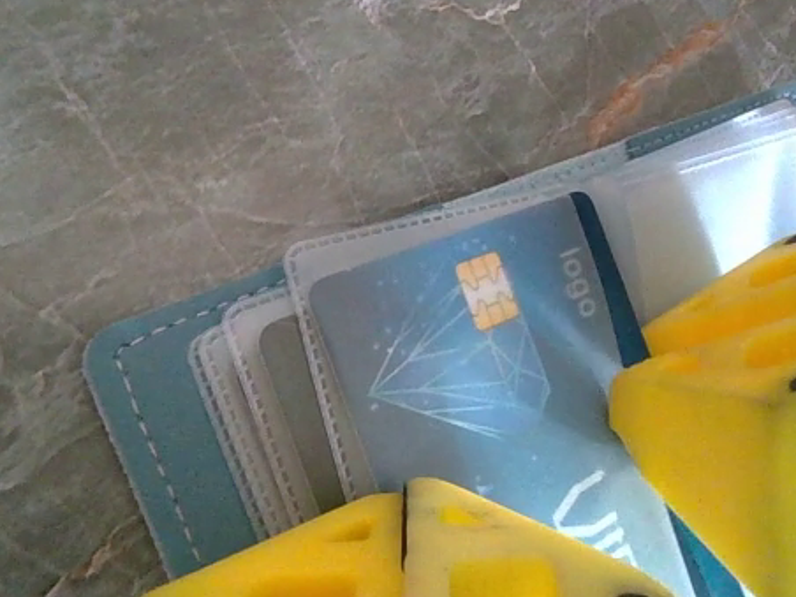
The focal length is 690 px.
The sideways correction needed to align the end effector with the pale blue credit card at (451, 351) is 0.005 m right.
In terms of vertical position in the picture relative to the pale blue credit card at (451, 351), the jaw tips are further down.
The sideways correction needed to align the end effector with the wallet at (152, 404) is 0.035 m left.
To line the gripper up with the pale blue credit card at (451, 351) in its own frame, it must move 0.014 m up.
